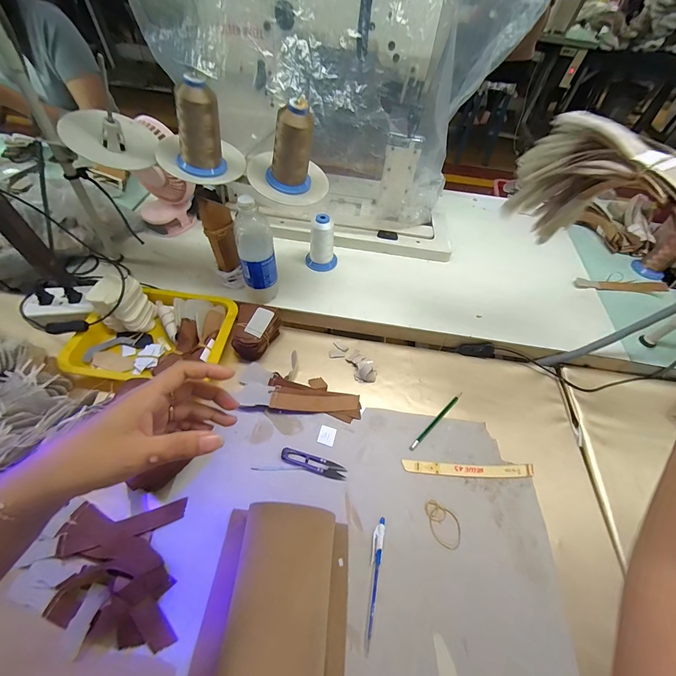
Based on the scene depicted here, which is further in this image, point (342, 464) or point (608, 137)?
point (342, 464)

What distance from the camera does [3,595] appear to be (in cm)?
36.2

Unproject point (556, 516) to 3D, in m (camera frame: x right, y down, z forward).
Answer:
(0.319, 0.261, 0.454)

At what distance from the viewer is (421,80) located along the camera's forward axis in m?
0.579

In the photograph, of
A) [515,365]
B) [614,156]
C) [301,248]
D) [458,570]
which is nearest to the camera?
[614,156]

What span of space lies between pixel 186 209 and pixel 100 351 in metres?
0.354

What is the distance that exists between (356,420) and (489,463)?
218 millimetres

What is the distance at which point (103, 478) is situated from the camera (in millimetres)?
207

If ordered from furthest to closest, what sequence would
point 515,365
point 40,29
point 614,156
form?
point 40,29
point 515,365
point 614,156

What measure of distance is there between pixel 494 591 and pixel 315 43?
86.8 centimetres

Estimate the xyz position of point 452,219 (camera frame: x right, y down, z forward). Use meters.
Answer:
(0.311, -0.320, 0.842)

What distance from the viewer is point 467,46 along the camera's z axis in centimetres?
59.9

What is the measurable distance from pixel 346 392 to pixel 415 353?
164 millimetres

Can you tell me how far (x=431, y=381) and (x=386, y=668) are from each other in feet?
1.266

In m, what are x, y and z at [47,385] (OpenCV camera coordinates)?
(-0.440, 0.072, 0.472)

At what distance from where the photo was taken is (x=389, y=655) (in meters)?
0.363

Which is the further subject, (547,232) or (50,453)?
(547,232)

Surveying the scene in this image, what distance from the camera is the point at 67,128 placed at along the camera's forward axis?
0.435 metres

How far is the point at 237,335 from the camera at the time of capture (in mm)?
537

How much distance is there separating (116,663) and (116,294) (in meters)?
0.491

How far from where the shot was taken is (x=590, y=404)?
56.5 centimetres

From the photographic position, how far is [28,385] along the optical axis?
1.501ft

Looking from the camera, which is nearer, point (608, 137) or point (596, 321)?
point (608, 137)
